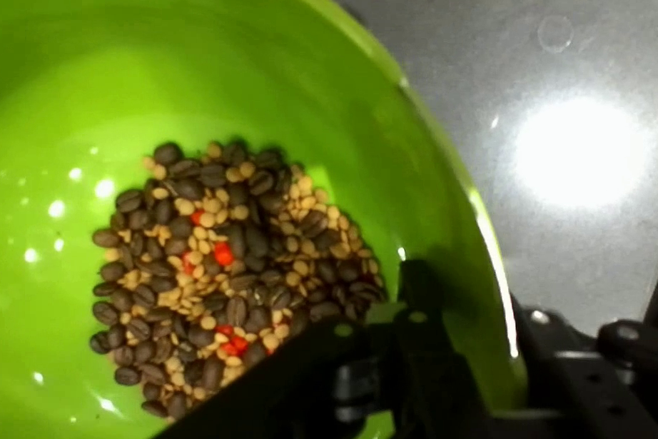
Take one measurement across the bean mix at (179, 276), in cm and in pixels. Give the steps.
Actual span ≈ 10.0 cm
Endpoints: (97, 321), (327, 197)
Span in pixels = √((327 - 97)² + (321 - 197)²) = 261 px
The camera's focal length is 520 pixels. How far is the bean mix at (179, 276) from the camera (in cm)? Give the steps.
Depth = focal length · actual span / span in pixels = 520 · 10.0 / 261 = 19.9 cm
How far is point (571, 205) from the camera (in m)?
0.203
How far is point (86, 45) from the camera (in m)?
0.153
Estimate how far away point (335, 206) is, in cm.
19.2
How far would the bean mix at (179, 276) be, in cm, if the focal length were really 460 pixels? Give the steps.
Depth = focal length · actual span / span in pixels = 460 · 10.0 / 261 = 17.6 cm
